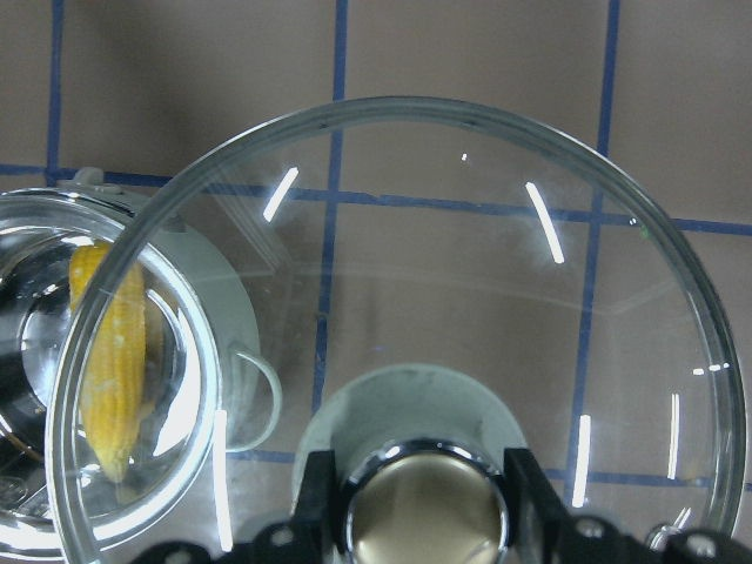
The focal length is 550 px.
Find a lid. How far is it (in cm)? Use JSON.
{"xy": [393, 232], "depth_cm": 47.9}
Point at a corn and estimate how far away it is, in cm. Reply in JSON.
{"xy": [113, 373], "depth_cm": 37.7}
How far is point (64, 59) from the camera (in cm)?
45.9
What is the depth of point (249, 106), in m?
0.467
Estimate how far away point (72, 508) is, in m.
0.185
